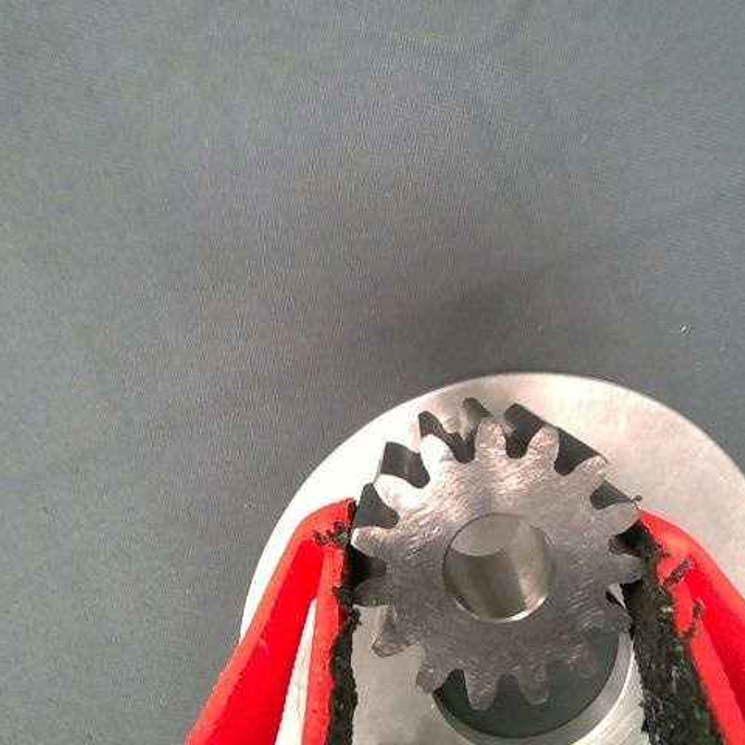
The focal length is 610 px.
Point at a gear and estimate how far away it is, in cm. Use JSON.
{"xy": [475, 596], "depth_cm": 8.7}
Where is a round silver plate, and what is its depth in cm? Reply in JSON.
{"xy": [665, 461], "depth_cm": 15.7}
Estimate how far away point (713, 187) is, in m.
0.16
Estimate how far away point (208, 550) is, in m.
0.15
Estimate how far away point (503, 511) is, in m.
0.08
